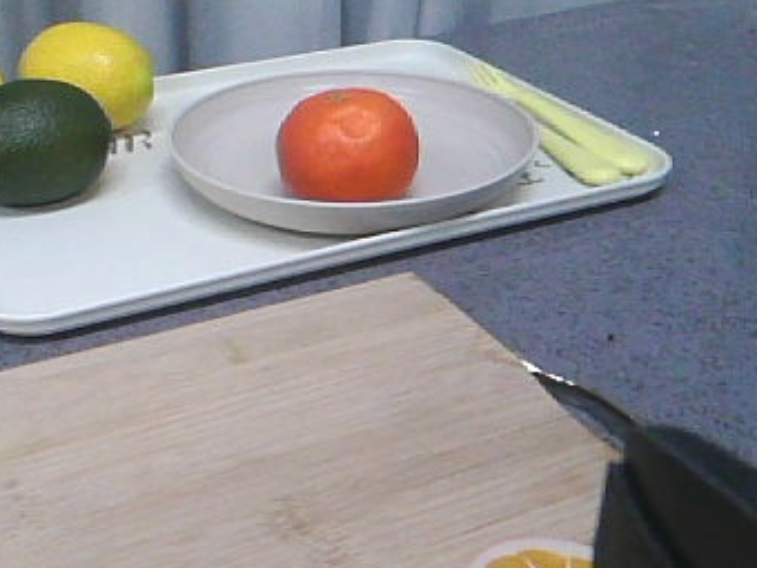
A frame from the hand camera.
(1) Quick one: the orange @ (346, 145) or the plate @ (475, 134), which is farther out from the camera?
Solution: The plate
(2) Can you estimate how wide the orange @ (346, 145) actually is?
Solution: ~6.8 centimetres
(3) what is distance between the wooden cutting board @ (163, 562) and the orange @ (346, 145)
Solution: ~24.8 centimetres
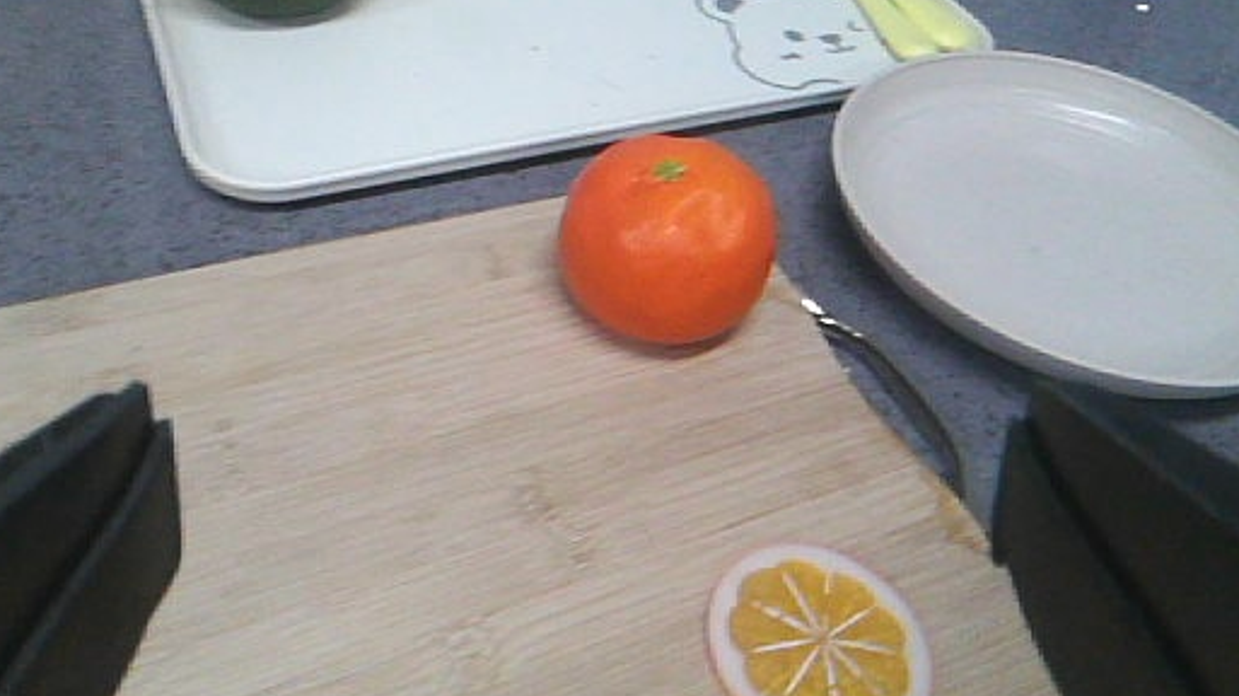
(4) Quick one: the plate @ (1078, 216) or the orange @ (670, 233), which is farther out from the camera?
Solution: The plate
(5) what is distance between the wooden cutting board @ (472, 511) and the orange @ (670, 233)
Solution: ~10.0 centimetres
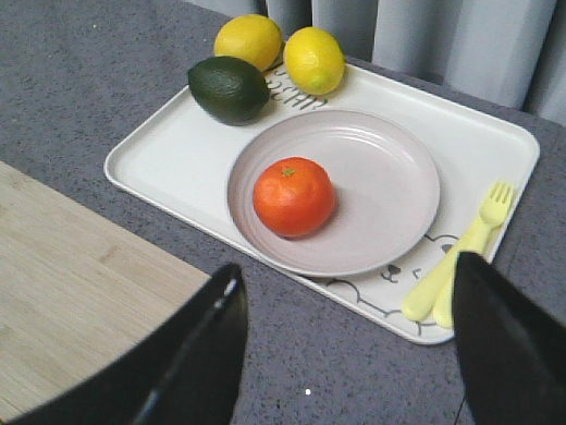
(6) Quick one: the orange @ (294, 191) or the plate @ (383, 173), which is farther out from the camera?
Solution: The plate
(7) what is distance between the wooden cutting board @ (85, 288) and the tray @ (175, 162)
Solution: ~15.1 centimetres
